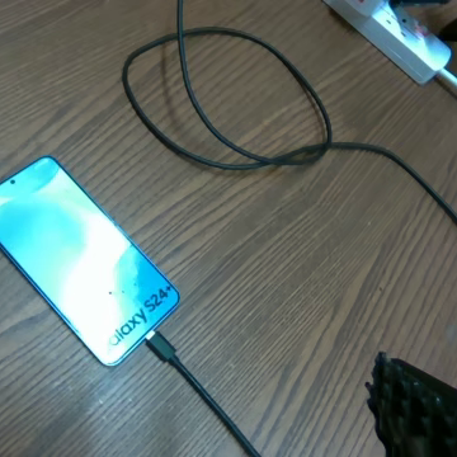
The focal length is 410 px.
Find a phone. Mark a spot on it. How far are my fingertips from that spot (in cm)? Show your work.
Where the fingertips would meet: pixel (177, 375), depth ≈ 9.5 cm
Phone: pixel (102, 284), depth ≈ 30.0 cm
Forward = object depth - fingertip depth = 30.0 - 9.5 = 20.5 cm
Right of the fingertips ≈ -5.7 cm
Down from the fingertips ≈ 0.7 cm
Total distance = sqrt(forward^2 + right^2 + down^2) = sqrt(20.5^2 + (-5.7)^2 + 0.7^2) = 21.3 cm
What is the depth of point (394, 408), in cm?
8.8
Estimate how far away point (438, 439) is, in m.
0.074
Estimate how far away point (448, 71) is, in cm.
51.5
